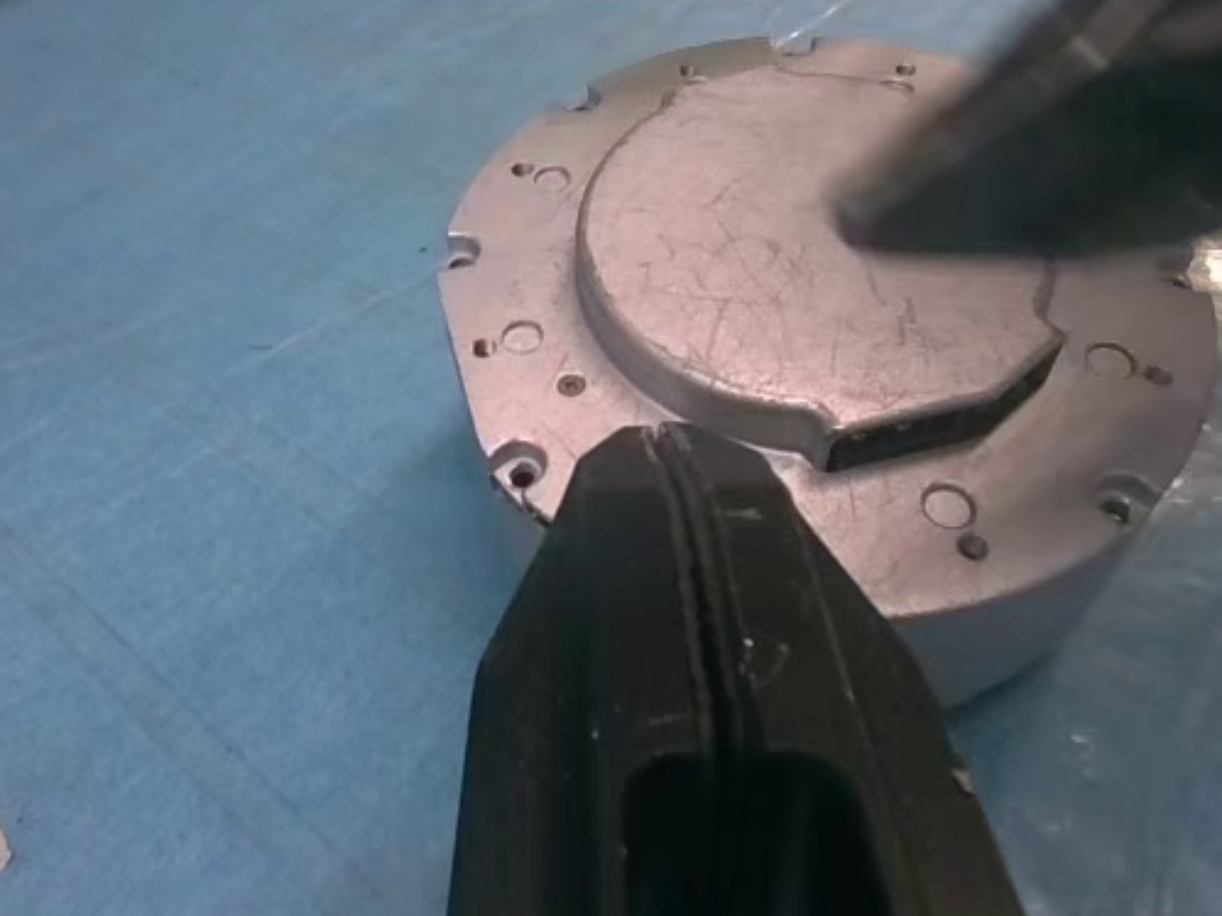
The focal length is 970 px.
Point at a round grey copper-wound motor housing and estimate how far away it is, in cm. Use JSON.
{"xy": [973, 422], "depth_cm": 10.2}
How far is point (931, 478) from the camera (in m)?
0.101
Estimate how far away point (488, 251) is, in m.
0.131
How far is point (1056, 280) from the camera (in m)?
0.114
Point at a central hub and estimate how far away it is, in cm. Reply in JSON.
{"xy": [782, 336], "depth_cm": 10.8}
